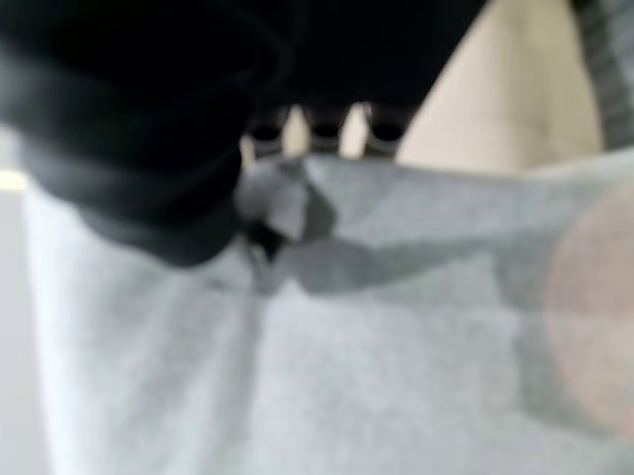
From the camera, how far is point [62, 439]?
10.5 cm
Work out how far point [207, 361] is from the camera's viewpoint.
11.0 cm
How far away does point [325, 246] sit from the point where this was shot?
11.2 cm
Point [559, 271] — depth?
10.4 cm
